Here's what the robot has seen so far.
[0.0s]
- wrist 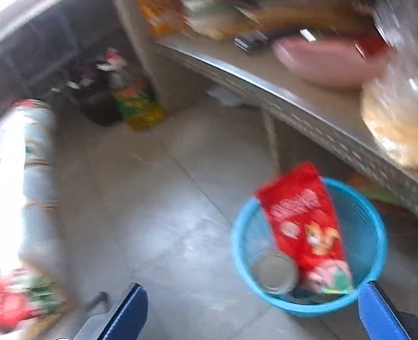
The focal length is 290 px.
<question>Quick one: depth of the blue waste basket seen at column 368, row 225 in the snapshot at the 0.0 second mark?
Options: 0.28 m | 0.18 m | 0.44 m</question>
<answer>0.44 m</answer>
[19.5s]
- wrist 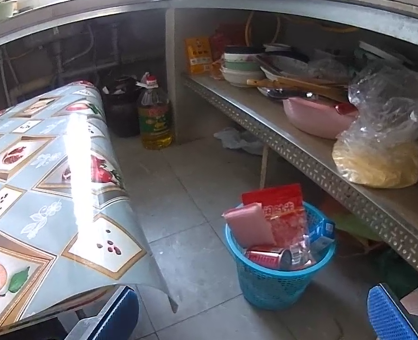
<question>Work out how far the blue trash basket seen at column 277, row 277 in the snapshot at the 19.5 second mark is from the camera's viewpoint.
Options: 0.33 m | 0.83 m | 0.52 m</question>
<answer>0.52 m</answer>
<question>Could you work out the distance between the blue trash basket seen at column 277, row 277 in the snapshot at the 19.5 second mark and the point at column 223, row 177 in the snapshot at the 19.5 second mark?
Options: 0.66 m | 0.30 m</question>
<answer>0.66 m</answer>
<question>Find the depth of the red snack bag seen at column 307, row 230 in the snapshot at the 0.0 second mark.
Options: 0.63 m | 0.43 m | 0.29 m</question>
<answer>0.43 m</answer>
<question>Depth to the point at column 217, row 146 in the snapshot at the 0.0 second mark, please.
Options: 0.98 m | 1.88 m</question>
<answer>0.98 m</answer>
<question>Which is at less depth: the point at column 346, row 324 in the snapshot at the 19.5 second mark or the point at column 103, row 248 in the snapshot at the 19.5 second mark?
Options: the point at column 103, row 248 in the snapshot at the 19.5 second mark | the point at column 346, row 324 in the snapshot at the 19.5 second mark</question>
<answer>the point at column 103, row 248 in the snapshot at the 19.5 second mark</answer>
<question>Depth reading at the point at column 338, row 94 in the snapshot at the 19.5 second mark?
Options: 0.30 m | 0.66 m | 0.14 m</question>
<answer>0.66 m</answer>
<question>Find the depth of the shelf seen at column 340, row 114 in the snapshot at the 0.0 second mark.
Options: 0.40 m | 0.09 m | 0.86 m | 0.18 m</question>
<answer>0.40 m</answer>
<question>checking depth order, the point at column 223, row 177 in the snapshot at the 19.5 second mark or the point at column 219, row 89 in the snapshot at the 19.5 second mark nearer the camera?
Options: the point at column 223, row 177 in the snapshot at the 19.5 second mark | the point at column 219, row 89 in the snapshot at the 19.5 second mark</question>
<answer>the point at column 219, row 89 in the snapshot at the 19.5 second mark</answer>
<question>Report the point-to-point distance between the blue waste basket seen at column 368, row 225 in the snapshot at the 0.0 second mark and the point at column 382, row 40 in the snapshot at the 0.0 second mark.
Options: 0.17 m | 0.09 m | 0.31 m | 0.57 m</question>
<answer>0.31 m</answer>
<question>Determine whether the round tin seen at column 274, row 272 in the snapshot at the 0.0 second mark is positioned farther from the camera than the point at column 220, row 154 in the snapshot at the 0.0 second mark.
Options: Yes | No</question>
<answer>No</answer>
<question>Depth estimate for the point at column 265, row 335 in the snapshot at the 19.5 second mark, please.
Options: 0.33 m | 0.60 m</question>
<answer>0.60 m</answer>
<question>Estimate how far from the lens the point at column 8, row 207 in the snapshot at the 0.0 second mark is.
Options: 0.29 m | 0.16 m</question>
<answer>0.29 m</answer>
